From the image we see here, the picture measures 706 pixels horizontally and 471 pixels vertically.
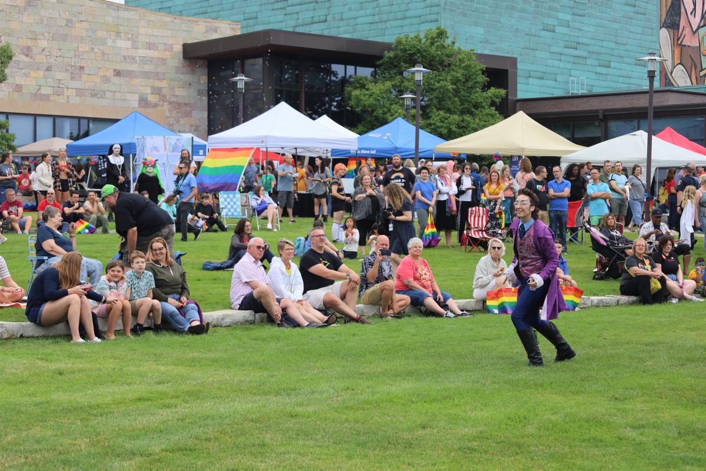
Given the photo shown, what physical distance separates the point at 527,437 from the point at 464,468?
840 millimetres

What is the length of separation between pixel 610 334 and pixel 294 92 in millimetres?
31439

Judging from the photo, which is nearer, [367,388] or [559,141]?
[367,388]

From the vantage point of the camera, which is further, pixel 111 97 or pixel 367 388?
pixel 111 97

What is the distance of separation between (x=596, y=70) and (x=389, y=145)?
30.8 meters

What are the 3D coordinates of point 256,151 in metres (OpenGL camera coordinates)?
(-3.32, 2.87, -33.47)

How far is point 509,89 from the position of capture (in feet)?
154

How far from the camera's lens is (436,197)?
20.5 m

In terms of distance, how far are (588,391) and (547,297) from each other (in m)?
1.37

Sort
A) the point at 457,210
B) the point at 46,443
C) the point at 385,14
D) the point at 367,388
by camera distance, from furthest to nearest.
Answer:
the point at 385,14 → the point at 457,210 → the point at 367,388 → the point at 46,443

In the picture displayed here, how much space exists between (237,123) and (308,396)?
3508 centimetres

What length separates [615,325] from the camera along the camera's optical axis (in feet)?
40.0

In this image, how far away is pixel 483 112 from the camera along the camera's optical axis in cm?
4150

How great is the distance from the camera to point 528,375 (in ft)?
29.1

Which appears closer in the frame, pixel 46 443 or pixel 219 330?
pixel 46 443

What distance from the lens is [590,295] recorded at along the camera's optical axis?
600 inches

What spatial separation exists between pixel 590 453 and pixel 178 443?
2.69 m

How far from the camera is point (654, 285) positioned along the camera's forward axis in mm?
14875

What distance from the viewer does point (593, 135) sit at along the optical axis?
43906 millimetres

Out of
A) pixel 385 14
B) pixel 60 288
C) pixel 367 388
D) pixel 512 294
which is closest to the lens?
pixel 367 388

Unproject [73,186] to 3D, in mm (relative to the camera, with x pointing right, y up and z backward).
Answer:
(-7405, 1300, -25859)

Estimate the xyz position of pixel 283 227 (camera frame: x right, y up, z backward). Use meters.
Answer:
(-1.73, 0.20, -24.27)

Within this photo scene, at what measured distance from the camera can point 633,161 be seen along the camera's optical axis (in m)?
25.5
